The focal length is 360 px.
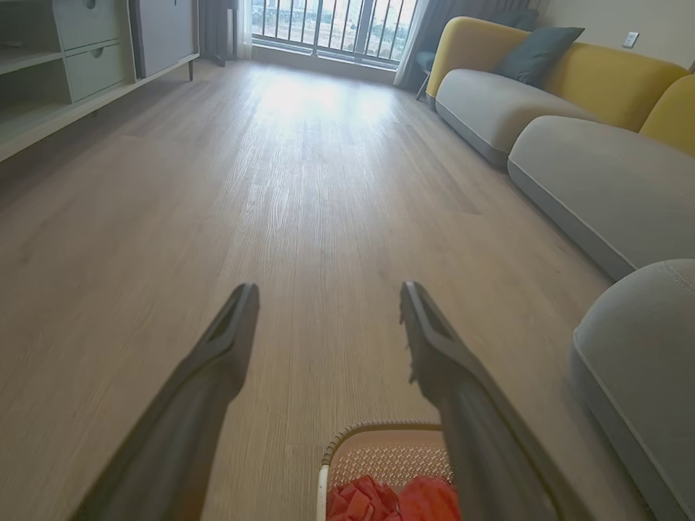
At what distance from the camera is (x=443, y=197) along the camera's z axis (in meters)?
1.477

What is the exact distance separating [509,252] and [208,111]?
1.619 m

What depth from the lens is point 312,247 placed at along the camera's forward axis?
3.389 ft

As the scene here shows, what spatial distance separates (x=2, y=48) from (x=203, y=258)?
0.853 metres

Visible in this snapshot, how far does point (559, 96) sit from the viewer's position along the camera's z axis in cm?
210.8

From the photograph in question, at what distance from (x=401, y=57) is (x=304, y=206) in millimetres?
2903

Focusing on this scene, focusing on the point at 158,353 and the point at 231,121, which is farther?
the point at 231,121

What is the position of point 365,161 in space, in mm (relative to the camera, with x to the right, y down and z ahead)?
(79, -461, 1645)

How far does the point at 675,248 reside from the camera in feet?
3.085

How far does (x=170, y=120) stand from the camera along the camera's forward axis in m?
1.652

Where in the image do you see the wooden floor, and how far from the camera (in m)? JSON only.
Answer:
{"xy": [313, 108], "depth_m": 2.239}

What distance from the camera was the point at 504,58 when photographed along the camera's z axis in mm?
2506

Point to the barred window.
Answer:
(332, 30)

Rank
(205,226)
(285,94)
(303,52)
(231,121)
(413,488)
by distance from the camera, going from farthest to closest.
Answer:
(303,52), (285,94), (231,121), (205,226), (413,488)

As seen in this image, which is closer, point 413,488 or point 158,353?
point 413,488

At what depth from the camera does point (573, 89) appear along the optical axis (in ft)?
6.640

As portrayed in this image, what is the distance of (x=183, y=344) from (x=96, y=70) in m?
1.114

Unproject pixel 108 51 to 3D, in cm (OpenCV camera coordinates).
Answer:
(-88.2, -77.3, 123.4)

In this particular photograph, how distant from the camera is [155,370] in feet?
2.103
